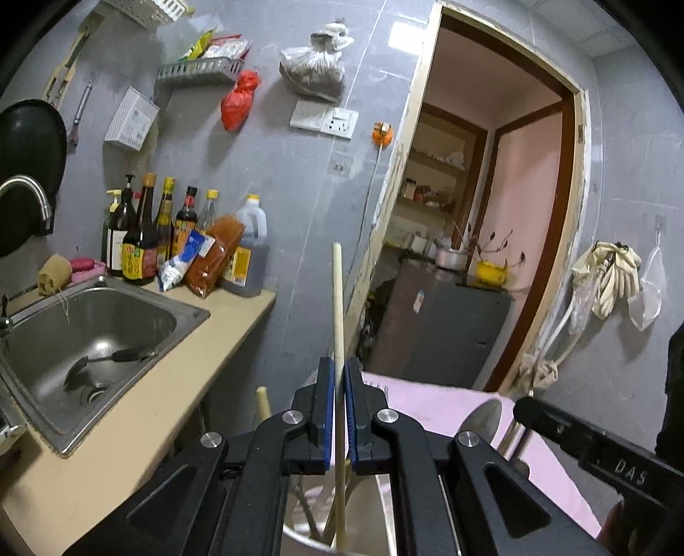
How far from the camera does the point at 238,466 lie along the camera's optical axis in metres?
0.062

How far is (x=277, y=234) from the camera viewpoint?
68.7 cm

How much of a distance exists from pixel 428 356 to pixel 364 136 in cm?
99.7

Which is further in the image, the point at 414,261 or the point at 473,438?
the point at 414,261

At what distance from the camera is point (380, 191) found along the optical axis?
0.658 metres

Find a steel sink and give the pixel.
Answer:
(86, 334)

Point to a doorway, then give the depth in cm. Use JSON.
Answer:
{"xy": [470, 257], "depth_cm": 144.2}

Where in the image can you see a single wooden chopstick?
(338, 300)

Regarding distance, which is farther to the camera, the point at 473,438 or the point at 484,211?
the point at 484,211

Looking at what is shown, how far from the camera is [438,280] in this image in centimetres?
108.8

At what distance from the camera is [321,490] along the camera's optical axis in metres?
0.140

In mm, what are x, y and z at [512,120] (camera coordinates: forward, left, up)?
(1249, -1255, 1271)

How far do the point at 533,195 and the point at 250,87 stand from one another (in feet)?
4.740

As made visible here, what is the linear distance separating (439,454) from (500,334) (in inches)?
55.92

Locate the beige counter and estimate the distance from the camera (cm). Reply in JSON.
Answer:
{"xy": [141, 415], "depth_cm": 22.1}

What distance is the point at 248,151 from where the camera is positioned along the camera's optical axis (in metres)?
0.614

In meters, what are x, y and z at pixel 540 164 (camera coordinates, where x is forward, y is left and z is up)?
(1.011, -1.144, 0.751)

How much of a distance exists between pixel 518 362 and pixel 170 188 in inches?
52.00

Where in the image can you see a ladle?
[103,359]

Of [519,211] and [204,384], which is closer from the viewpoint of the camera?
[204,384]

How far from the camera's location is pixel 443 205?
73.86 inches

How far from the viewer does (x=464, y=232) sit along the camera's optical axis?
5.999 ft
